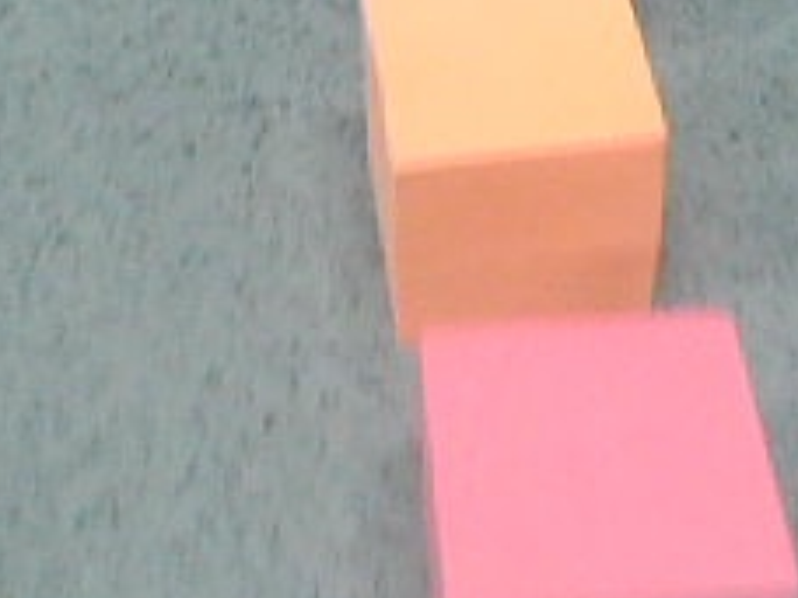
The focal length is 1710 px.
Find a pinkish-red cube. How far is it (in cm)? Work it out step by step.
Position in the image: (614, 550)
Edge pixels: (432, 549), (785, 527)
Size in pixels = sqrt((785 - 432)^2 + (549 - 527)^2) = 354 px
Physical size ≈ 6.0 cm
Distance = focal length * physical size / size in pixels = 1710 * 6.0 / 354 = 29.0 cm
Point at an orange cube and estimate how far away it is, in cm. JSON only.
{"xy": [519, 138], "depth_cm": 35.5}
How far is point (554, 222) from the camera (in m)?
0.366
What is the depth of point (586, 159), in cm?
35.5
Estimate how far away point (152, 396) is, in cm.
38.0
